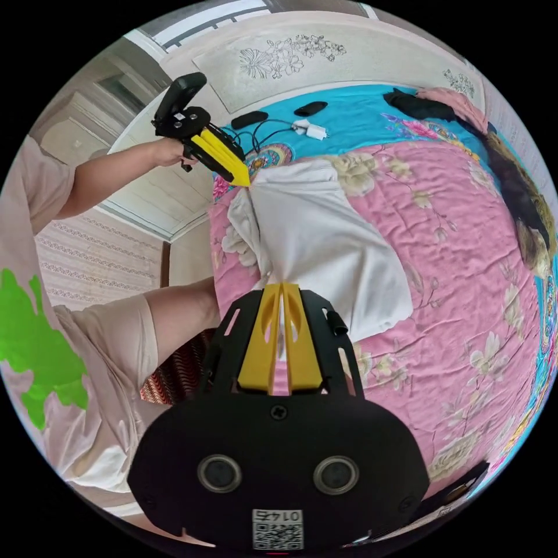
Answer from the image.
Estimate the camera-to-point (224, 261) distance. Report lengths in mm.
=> Roughly 331 millimeters.
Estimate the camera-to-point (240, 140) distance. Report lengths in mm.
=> Roughly 424 millimeters.
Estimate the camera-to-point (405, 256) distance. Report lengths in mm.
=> Roughly 220 millimeters.
